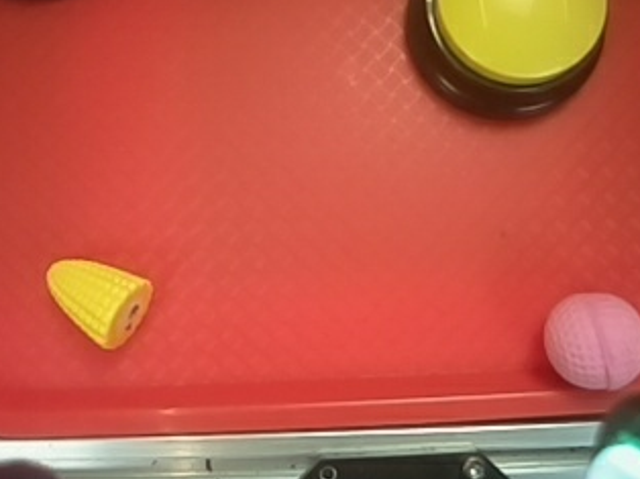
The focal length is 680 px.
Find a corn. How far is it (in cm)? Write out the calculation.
Location: (102, 298)
Edge pixels: (48, 275), (139, 321)
Apparent size = sqrt((139 - 48)^2 + (321 - 275)^2) = 102 px
Real size ≈ 4.3 cm
Depth = focal length * real size / apparent size = 680 * 4.3 / 102 = 28.7 cm
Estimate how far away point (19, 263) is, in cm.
29.5
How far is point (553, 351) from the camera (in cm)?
28.0
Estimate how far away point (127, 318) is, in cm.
27.6
